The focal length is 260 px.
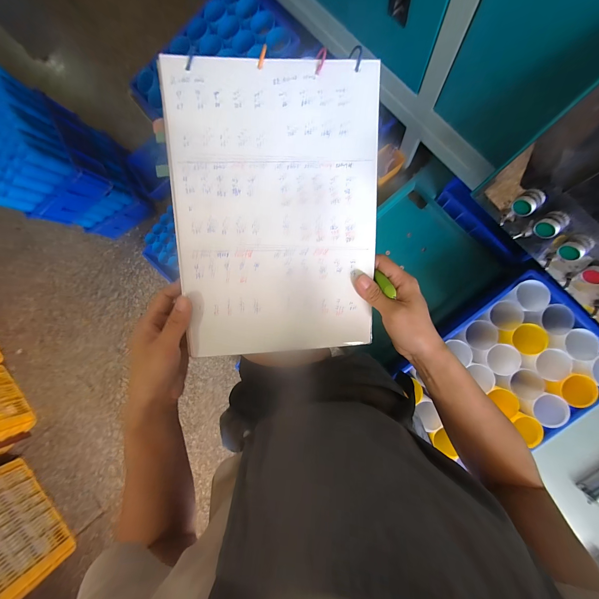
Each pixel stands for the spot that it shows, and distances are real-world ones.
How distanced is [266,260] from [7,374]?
236.1 cm

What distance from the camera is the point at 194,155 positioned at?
10.09 inches

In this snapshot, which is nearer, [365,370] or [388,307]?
[388,307]

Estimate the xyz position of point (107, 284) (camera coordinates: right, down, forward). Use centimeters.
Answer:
(-108.9, -8.2, 146.3)

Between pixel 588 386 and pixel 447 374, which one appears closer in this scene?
pixel 447 374

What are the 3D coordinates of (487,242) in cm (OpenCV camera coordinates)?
(44.2, -13.4, 60.8)

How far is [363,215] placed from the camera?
281 mm

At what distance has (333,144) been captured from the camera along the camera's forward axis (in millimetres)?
268

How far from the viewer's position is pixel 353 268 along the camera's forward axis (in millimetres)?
291

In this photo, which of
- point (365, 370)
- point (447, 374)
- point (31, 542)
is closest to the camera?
point (447, 374)

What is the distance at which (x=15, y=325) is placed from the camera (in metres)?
1.693

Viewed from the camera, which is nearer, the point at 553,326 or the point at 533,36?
the point at 533,36

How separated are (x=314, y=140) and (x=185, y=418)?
1549mm

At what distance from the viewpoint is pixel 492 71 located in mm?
360

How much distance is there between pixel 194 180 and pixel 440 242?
0.601 meters

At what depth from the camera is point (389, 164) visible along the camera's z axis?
25.82 inches

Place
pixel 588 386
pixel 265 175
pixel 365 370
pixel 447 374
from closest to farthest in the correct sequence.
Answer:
pixel 265 175
pixel 447 374
pixel 365 370
pixel 588 386

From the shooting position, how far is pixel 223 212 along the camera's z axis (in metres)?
0.267

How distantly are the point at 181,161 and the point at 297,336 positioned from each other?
8.52 inches

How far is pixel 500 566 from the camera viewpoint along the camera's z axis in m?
0.170

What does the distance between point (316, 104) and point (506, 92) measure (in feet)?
1.009

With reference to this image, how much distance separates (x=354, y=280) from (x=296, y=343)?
97 mm

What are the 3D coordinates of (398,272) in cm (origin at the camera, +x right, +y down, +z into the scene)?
(11.1, -3.1, 29.2)
